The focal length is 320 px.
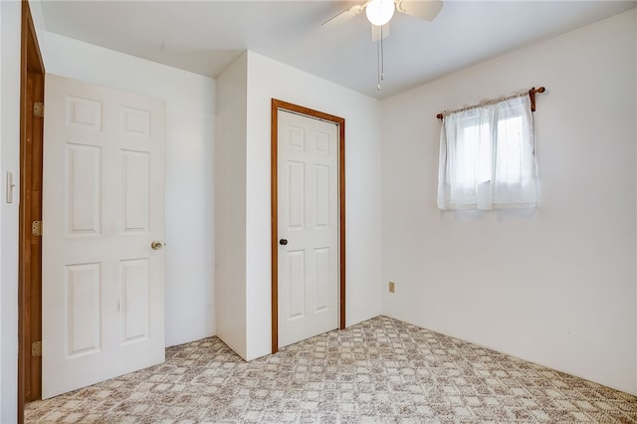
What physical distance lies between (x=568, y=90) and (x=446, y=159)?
953 mm

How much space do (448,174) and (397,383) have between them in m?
1.76

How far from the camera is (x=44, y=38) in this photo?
7.00 feet

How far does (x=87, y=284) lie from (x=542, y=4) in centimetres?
335

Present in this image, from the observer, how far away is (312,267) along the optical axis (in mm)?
2922

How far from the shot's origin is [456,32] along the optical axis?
2.18m

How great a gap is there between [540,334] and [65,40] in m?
4.03

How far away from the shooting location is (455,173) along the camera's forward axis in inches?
109

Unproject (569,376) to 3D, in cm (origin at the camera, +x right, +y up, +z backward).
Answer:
(173, -113, -218)

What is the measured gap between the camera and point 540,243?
2.33 meters

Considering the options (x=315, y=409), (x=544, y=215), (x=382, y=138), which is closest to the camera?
(x=315, y=409)

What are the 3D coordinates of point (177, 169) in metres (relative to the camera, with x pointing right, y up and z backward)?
(-1.20, 0.36, -2.71)

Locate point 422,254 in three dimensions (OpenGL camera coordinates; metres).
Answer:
(1.02, -0.41, -3.11)

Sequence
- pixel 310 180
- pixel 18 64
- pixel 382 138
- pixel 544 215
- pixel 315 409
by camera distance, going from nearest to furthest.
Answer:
pixel 18 64 < pixel 315 409 < pixel 544 215 < pixel 310 180 < pixel 382 138

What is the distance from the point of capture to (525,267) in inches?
95.3

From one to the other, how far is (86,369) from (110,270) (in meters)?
0.65

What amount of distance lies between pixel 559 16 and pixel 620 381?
7.69 ft

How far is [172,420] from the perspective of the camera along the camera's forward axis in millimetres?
1735

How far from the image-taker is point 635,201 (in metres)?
1.94

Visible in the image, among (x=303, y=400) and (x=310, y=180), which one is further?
(x=310, y=180)

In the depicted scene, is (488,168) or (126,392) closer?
(126,392)

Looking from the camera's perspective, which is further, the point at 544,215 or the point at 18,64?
the point at 544,215

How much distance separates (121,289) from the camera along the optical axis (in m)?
2.23
